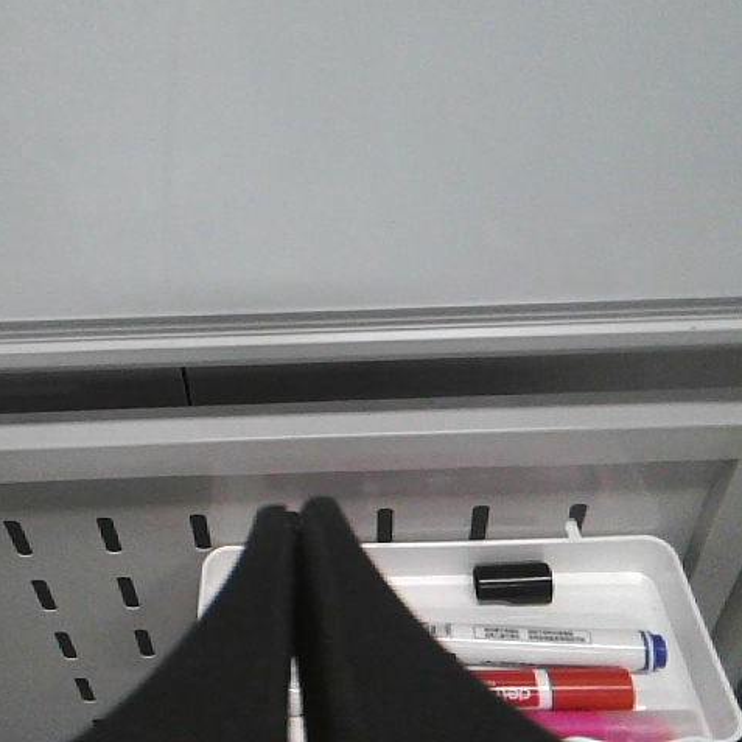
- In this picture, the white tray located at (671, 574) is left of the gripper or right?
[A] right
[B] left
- [A]
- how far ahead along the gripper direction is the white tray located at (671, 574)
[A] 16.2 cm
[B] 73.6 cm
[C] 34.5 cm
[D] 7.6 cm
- [A]
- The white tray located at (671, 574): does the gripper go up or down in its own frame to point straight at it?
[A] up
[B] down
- [B]
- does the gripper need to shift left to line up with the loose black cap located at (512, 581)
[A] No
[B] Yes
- [A]
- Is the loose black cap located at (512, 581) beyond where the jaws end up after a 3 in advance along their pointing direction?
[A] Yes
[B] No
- [A]
